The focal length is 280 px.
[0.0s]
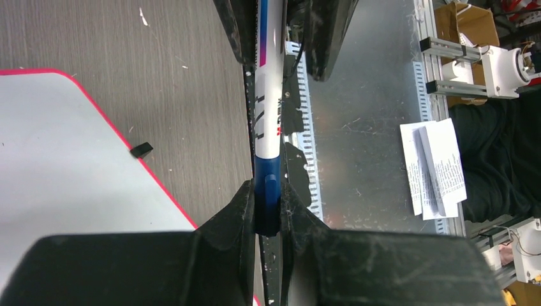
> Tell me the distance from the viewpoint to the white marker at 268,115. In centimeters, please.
10.3 centimetres.
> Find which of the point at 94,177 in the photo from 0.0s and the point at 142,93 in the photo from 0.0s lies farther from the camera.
The point at 142,93 in the photo from 0.0s.
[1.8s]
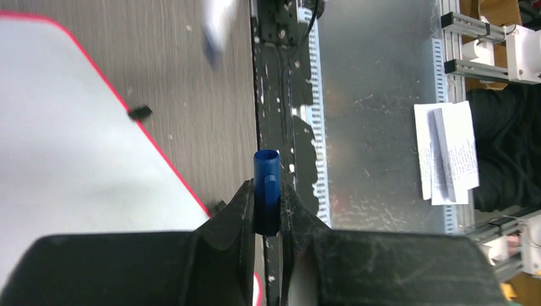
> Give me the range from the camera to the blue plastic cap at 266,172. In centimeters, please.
11.3 centimetres.
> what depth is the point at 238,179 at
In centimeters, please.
41.9 centimetres.
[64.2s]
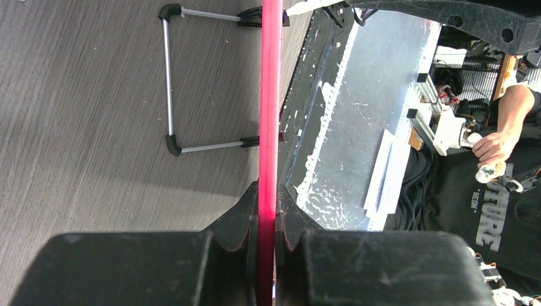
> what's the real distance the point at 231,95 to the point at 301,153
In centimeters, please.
17.8 centimetres.
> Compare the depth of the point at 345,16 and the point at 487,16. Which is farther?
The point at 345,16.
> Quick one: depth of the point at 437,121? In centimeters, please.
99.8 centimetres.
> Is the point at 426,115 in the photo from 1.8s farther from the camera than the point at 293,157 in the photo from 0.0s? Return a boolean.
True
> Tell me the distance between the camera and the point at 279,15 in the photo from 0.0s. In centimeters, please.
9.2 centimetres.
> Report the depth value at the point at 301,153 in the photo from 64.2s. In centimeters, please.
48.2 centimetres.
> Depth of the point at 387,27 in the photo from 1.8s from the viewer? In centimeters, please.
58.1 centimetres.
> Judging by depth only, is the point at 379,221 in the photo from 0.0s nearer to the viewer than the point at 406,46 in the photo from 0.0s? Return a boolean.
True
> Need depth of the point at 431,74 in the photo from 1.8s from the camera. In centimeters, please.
64.2 centimetres.
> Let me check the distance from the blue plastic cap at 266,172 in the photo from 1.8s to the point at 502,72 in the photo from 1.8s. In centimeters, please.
93.1 centimetres.
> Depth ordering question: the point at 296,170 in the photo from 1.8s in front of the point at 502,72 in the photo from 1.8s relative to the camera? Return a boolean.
True
